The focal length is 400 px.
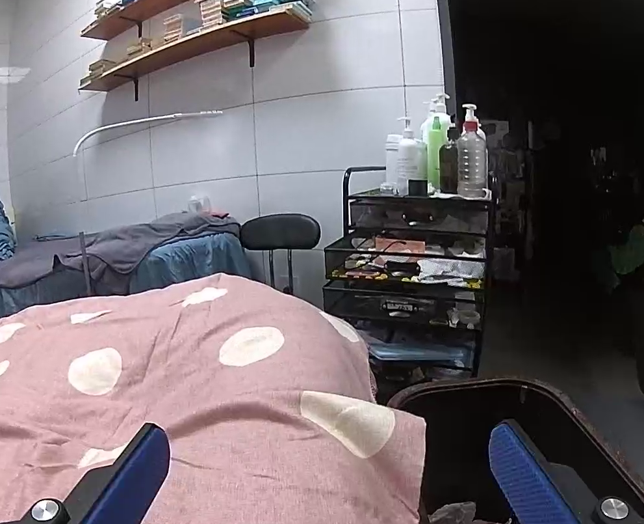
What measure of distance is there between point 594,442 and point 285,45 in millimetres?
1576

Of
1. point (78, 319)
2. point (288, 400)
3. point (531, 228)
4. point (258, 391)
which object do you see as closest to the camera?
point (288, 400)

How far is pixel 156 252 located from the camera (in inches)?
43.63

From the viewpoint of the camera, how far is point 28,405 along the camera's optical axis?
31.7 centimetres

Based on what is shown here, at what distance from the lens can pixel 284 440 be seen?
243 mm

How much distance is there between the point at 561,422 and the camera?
13.89 inches

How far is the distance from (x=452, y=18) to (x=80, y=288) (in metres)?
1.508

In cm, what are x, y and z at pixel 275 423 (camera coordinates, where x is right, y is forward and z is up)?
(-3.3, 26.0, -11.1)

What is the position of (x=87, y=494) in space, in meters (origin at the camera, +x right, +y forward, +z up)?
(-0.053, 0.066, -0.049)

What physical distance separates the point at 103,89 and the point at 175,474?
218.0cm

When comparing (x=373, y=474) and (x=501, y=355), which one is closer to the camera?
(x=373, y=474)

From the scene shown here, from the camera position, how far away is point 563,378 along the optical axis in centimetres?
162.7

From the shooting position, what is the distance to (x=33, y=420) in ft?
0.974

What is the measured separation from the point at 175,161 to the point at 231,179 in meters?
0.333

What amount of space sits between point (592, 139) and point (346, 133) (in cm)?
204.4

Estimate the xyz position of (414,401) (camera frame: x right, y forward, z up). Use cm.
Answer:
(10.2, 41.3, -15.2)

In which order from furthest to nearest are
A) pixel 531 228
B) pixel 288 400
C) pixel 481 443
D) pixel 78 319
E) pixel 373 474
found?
pixel 531 228 → pixel 78 319 → pixel 481 443 → pixel 288 400 → pixel 373 474

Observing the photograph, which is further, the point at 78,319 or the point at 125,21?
the point at 125,21

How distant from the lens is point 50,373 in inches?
15.05

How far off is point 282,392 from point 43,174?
2770 millimetres

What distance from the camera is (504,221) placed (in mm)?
3094

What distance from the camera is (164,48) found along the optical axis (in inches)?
55.54

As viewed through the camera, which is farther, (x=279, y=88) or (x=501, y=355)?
(x=501, y=355)
